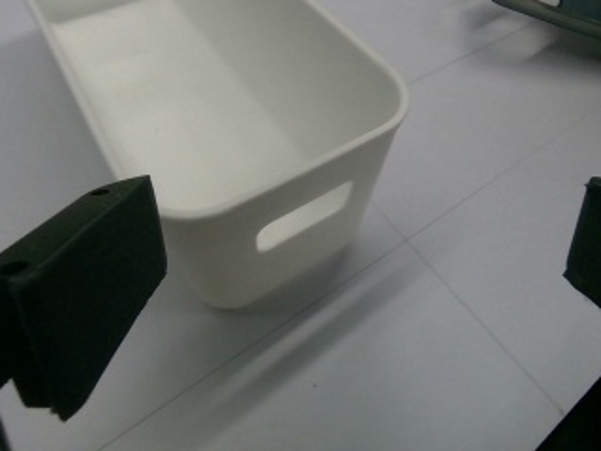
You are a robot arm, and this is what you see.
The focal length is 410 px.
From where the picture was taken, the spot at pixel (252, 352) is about 18.5 cm away.
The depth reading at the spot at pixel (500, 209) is 22.6 cm.
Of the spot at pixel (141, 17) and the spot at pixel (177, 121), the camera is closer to the spot at pixel (177, 121).
